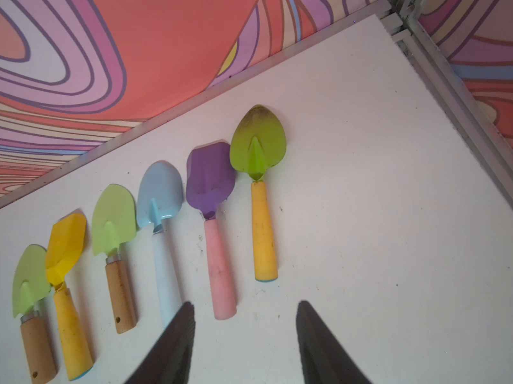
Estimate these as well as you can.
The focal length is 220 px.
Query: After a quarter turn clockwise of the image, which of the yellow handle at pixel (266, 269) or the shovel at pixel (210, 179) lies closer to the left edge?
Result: the yellow handle
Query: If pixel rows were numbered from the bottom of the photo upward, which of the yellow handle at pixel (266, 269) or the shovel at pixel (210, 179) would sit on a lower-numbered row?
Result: the yellow handle
